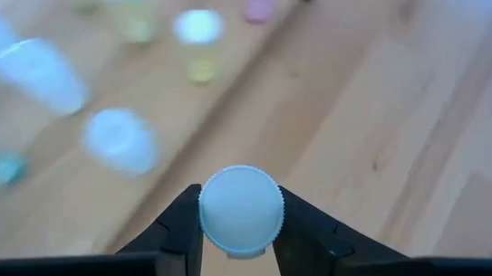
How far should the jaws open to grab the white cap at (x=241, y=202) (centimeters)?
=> 2.6 centimeters.
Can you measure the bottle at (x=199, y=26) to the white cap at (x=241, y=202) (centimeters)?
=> 14.6 centimeters.
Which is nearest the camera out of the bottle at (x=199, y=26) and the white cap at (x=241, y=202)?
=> The white cap.
